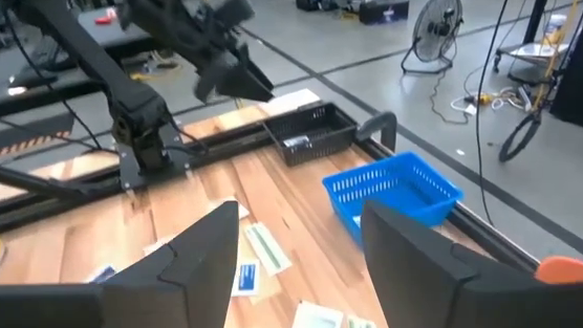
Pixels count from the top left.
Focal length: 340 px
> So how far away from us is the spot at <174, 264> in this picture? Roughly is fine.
roughly 6 cm
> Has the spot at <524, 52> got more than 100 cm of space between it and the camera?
yes
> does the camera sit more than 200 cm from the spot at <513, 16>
yes
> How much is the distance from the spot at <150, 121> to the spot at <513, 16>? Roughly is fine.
roughly 413 cm
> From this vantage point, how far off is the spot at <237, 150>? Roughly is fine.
roughly 65 cm
